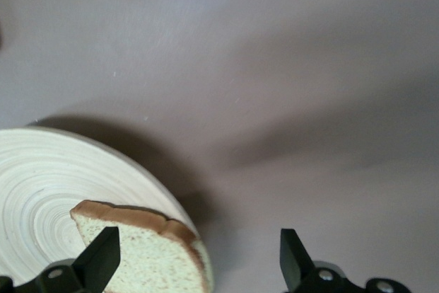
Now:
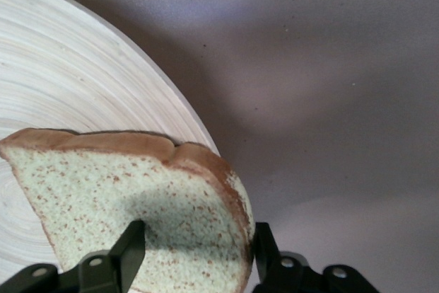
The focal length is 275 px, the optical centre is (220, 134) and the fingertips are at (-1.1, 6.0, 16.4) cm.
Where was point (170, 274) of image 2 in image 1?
out of view
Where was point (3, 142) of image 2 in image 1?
[73, 210]
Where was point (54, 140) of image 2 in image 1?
[100, 212]
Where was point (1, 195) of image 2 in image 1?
[68, 236]
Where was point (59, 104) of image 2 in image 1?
[104, 190]
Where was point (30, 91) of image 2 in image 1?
[90, 183]
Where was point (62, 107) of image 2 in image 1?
[106, 191]
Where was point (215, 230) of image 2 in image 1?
[186, 271]
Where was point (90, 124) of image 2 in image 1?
[120, 201]
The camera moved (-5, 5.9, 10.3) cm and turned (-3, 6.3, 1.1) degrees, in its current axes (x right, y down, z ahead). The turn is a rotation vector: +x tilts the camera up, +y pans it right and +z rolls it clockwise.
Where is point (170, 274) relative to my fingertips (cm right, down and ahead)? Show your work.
In image 1: out of view, so can't triangulate
Estimated depth ≈ 15.4 cm
Right of the camera = (x − centre x) × depth / focal length = (170 − 220) × 15.4 / 275 = -2.8 cm
Down from the camera = (y − centre y) × depth / focal length = (274 − 134) × 15.4 / 275 = 7.8 cm
From the fingertips = (right, down, depth) − fingertips = (-2.8, 7.8, 15.4) − (-1.1, 6.0, 16.4) = (-1.7, 1.8, -1.0) cm
Between the fingers? maybe
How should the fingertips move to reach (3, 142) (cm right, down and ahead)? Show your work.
In image 1: (73, 210)
Lens distortion: small
With the camera's turn undone = (73, 210) rotated by (3, -6.3, -1.1) degrees = (35, 203)
Disparity in y = 203 − 142 = 61 px
Pixels from centre = 203 − 134 = 69 px
Depth = (focal length × move down − pixels from centre × move ahead) / disparity = (275 × 5.9 − 69 × 10.3) / 61 = (1622.5 − 710.7) / 61 = 911.8 / 61 = 14.9 cm
Right of the camera = (x − centre x) × depth / focal length = (3 − 220) × 14.9 / 275 = -11.8 cm
Down from the camera = (y − centre y) × depth / focal length = (142 − 134) × 14.9 / 275 = 0.4 cm
From the fingertips = (right, down, depth) − fingertips = (-11.8, 0.4, 14.9) − (-1.1, 6.0, 16.4) = (-10.7, -5.6, -1.5) cm
Between the fingers? no
